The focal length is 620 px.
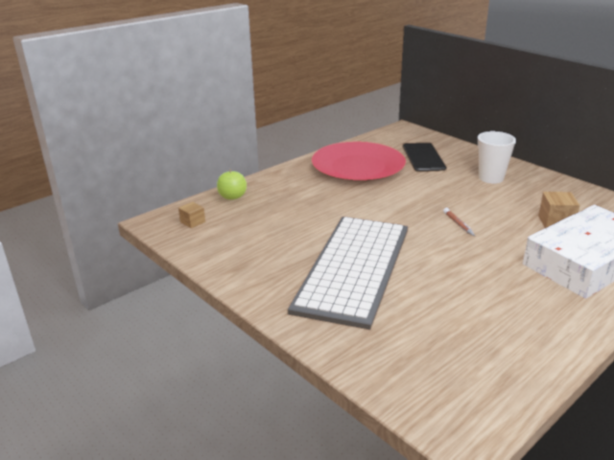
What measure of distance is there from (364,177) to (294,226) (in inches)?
9.43

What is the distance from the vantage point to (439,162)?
139.9 centimetres

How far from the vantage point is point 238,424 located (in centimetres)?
197.7

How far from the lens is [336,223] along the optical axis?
118.0 centimetres

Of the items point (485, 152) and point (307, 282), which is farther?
point (485, 152)

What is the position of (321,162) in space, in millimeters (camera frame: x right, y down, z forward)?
(34, -154, 1399)

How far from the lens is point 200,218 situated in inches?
46.45

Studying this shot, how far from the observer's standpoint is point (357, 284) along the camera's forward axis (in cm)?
97.7

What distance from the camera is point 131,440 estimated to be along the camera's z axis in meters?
1.936

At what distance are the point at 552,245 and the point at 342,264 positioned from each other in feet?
1.139

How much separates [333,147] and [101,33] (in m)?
1.111

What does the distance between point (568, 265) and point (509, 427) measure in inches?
13.30

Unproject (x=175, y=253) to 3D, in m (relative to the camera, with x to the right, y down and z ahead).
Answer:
(-0.232, 0.041, 1.101)

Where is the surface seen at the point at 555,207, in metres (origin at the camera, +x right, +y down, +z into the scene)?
(0.461, -0.042, 1.117)

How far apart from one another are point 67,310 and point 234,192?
5.124ft

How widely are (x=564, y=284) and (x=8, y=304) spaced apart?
6.143 feet

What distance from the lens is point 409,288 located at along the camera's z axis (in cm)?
99.1

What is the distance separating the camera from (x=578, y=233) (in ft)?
3.356

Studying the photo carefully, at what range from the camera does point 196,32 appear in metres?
2.359
